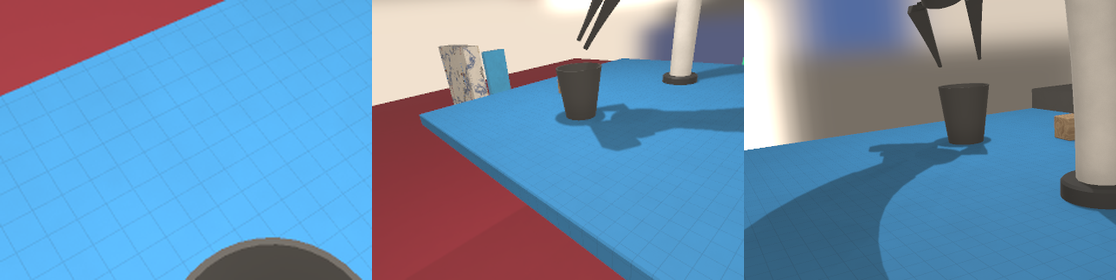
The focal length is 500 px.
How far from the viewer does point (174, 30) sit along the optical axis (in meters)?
0.390

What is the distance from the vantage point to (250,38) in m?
0.390

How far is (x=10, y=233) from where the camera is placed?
0.305 metres

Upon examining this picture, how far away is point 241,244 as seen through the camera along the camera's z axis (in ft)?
0.655
